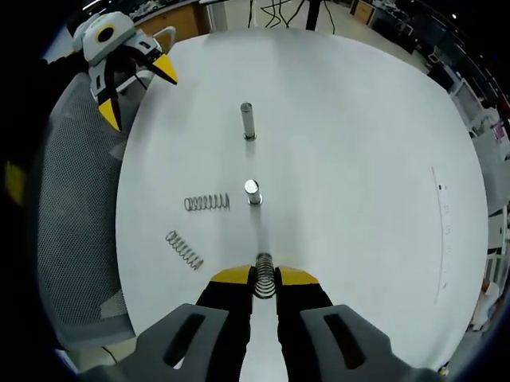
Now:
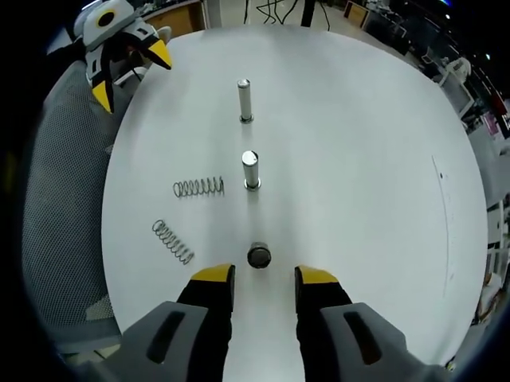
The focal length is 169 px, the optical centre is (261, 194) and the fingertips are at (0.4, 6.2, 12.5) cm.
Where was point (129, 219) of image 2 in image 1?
[143, 229]
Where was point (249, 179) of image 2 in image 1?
[252, 198]
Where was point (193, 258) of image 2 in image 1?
[202, 264]
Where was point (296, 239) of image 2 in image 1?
[295, 248]
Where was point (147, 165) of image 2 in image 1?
[157, 179]
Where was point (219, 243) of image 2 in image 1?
[227, 251]
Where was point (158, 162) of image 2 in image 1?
[169, 176]
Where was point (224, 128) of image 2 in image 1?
[229, 145]
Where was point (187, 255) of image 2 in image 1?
[197, 262]
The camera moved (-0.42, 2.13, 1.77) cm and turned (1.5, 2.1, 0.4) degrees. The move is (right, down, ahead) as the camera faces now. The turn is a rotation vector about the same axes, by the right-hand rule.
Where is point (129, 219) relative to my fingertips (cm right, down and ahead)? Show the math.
Match in image 1: (143, 229)
Lens distortion: too large to triangulate
Depth ≈ 15.6 cm
Right of the camera ≈ -15.9 cm
Down from the camera ≈ 3.0 cm
Offset = (right, down, depth) - fingertips = (-15.9, 3.0, 15.6) - (0.4, 6.2, 12.5) = (-16.3, -3.2, 3.1) cm
Would the fingertips close on that exact spot? no
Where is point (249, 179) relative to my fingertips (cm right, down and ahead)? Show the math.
Match in image 1: (252, 198)
Lens distortion: small
Corrected for the turn = (252, 198) rotated by (-1.5, -2.1, -0.4) degrees = (246, 203)
Shift in y = 203 - 179 = 24 px
Pixels from centre = 203 - 194 = 9 px
Depth = (focal length * move down - pixels from centre * move ahead) / shift = (169 * 2.13 - 9 * 1.77) / 24 = (359.97 - 15.93) / 24 = 344.04 / 24 = 14.3 cm
Right of the camera = (x - centre x) * depth / focal length = (249 - 261) * 14.3 / 169 = -1.0 cm
Down from the camera = (y - centre y) * depth / focal length = (179 - 194) * 14.3 / 169 = -1.3 cm
Offset = (right, down, depth) - fingertips = (-1.0, -1.3, 14.3) - (0.4, 6.2, 12.5) = (-1.4, -7.5, 1.8) cm
Would the fingertips close on that exact spot? no
